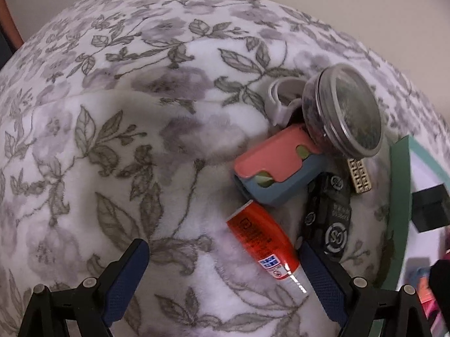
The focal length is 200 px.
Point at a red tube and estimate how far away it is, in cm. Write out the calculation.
Position in the image: (261, 244)
Edge pixels: (251, 256), (282, 229)
Size in pixels = sqrt((282 - 251)^2 + (256 - 229)^2) = 41 px
Real size: about 2.5 cm
Depth = focal length * real size / size in pixels = 200 * 2.5 / 41 = 12.2 cm
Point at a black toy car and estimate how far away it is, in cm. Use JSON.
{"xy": [330, 215], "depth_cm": 11.5}
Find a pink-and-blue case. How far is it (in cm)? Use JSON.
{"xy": [278, 168], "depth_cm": 12.8}
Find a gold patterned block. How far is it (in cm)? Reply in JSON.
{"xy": [359, 176], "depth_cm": 13.8}
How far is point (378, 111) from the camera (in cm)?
11.5
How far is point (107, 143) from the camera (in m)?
0.145
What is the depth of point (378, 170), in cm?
15.6
